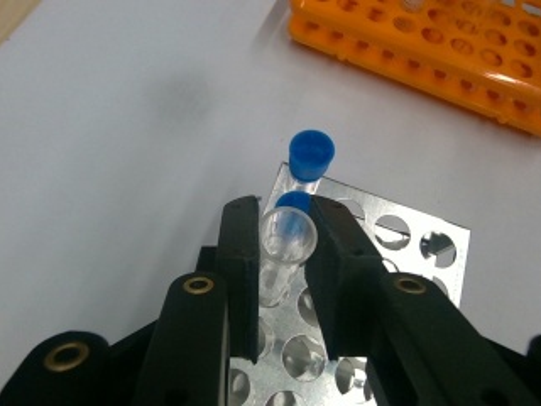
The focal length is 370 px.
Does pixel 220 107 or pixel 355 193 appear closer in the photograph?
pixel 355 193

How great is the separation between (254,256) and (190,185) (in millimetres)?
192

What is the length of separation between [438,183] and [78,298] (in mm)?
267

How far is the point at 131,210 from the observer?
0.249 meters

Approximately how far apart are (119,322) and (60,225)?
3.06 inches

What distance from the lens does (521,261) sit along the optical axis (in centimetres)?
27.1

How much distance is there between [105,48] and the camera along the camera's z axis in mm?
299

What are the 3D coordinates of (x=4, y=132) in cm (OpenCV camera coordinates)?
(-19.7, -5.2, 25.9)

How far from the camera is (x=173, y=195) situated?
25.7 centimetres

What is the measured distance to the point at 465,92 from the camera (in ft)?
0.975

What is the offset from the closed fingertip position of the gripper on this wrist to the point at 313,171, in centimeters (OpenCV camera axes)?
(1.1, -1.8, 0.9)

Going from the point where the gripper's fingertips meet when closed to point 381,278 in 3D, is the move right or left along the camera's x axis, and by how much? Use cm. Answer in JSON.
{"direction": "right", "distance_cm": 2.0}

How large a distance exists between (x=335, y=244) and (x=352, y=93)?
0.830 ft

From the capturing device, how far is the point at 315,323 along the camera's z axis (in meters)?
0.163

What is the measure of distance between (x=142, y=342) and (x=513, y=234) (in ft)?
0.958

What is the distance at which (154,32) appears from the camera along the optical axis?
0.310 meters

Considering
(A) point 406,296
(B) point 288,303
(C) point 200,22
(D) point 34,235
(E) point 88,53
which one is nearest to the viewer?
(A) point 406,296

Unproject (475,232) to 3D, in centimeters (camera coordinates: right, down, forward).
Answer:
(14.9, 2.2, 27.5)

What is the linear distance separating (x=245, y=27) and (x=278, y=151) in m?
0.127

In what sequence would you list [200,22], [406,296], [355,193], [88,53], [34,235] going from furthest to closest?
[200,22]
[88,53]
[34,235]
[355,193]
[406,296]

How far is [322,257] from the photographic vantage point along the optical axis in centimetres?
9.1

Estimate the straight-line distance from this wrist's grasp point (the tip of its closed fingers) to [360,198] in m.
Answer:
0.088

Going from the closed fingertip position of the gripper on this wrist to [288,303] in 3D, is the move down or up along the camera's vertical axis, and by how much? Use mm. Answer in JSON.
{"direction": "down", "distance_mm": 38}

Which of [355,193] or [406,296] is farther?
[355,193]

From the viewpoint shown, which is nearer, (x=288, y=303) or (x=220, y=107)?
(x=288, y=303)

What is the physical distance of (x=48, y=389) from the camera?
50 millimetres

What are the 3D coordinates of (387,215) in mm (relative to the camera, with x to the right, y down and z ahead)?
(59, 6, 188)
